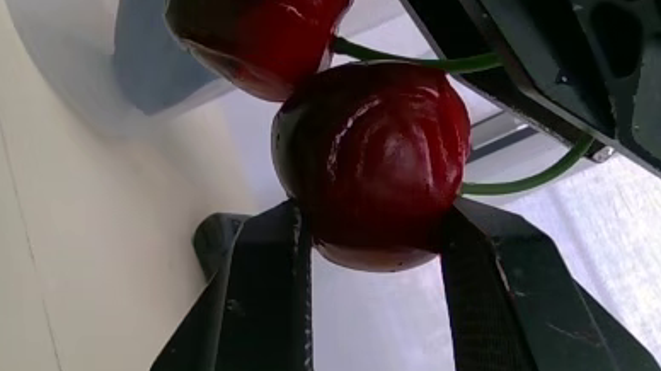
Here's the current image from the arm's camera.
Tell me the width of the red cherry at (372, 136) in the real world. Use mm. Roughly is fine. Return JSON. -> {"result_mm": 26}
